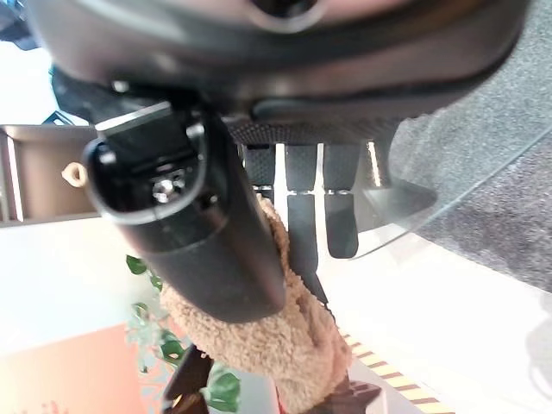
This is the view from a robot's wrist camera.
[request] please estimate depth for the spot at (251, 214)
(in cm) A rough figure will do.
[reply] 8 cm.
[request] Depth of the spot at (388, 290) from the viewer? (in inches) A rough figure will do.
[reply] The depth is 34 in.
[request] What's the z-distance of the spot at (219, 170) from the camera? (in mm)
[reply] About 62 mm from the camera.
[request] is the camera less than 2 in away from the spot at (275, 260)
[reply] nope
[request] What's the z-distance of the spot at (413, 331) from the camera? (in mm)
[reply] 789 mm, roughly.
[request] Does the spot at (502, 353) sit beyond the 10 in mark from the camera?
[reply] yep
